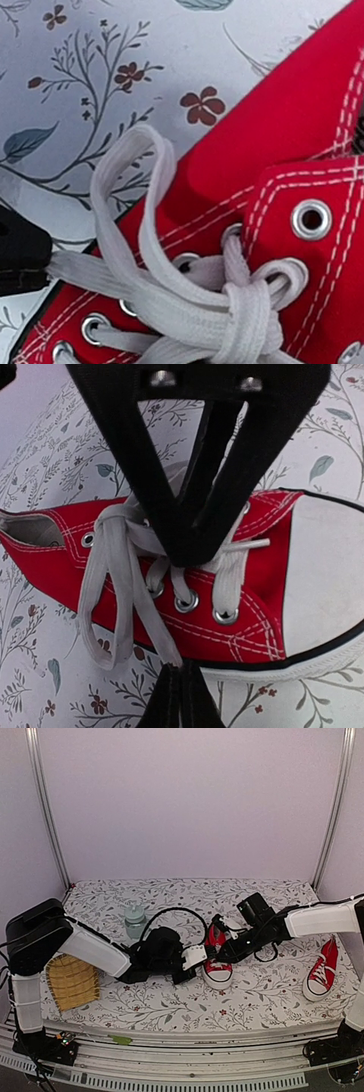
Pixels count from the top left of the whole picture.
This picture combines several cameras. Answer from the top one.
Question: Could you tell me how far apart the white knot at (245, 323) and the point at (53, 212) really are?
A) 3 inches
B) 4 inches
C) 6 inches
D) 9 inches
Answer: B) 4 inches

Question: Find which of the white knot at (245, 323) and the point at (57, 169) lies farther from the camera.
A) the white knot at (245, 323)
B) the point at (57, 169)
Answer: B) the point at (57, 169)

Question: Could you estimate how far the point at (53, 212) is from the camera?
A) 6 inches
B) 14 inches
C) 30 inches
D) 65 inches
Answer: A) 6 inches

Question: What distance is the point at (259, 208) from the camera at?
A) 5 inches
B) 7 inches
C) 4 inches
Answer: C) 4 inches

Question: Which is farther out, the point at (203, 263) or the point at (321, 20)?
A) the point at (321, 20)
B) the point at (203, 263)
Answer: A) the point at (321, 20)

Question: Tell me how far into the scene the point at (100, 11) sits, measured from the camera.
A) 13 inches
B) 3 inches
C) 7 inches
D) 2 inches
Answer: C) 7 inches

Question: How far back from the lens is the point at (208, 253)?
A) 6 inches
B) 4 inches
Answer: B) 4 inches

